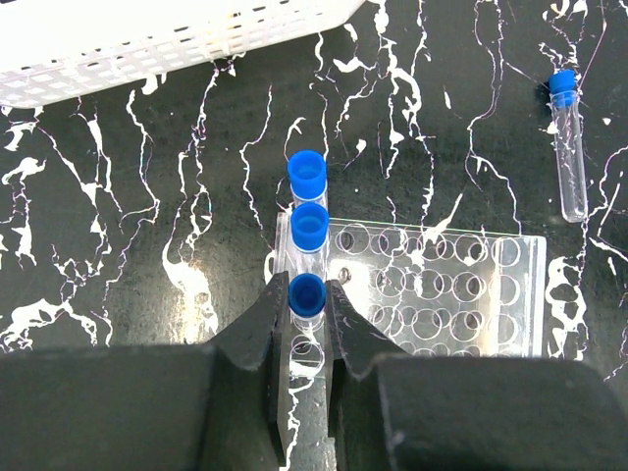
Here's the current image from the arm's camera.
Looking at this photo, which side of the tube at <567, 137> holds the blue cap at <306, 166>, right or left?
left
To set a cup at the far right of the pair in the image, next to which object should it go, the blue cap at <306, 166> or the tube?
the tube
